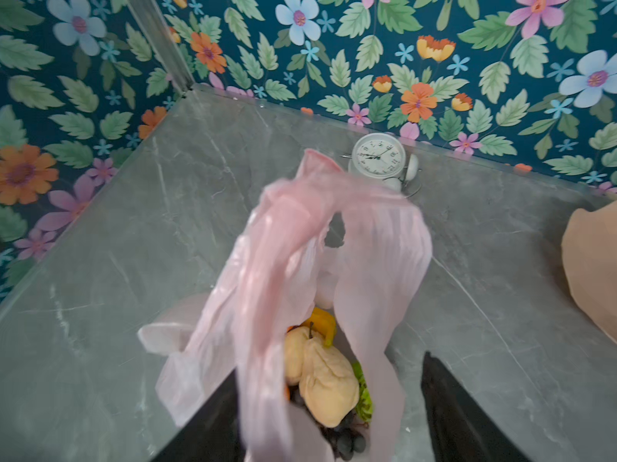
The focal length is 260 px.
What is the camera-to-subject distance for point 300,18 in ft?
1.545

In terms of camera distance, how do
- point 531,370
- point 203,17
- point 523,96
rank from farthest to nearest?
point 203,17
point 523,96
point 531,370

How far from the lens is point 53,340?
1.505 ft

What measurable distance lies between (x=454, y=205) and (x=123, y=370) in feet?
2.001

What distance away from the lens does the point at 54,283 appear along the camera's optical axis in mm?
500

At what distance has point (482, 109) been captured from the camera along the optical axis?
45.3cm

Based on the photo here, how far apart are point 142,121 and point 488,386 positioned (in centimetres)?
87.0

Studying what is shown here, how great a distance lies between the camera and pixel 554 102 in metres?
0.392

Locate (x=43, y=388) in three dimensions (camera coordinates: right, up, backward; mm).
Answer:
(-380, -213, -431)

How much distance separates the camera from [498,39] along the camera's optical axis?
0.362 meters

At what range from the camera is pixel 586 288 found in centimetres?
37.8

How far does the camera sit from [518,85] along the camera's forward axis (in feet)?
1.298

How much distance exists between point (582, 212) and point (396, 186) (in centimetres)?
29.9

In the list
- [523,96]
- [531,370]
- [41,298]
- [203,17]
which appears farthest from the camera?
[203,17]

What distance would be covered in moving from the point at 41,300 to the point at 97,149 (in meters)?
0.300

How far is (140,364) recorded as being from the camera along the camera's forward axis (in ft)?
1.401

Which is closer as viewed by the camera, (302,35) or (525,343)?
(525,343)

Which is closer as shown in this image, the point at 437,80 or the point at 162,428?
the point at 162,428

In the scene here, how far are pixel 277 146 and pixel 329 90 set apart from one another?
164 mm

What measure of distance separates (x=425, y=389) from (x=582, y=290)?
0.497m

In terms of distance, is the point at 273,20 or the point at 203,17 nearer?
the point at 273,20

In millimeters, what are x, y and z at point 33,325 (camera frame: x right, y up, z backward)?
(-433, -140, -473)

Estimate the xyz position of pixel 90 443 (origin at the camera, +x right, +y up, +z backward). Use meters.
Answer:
(-0.289, -0.267, -0.394)
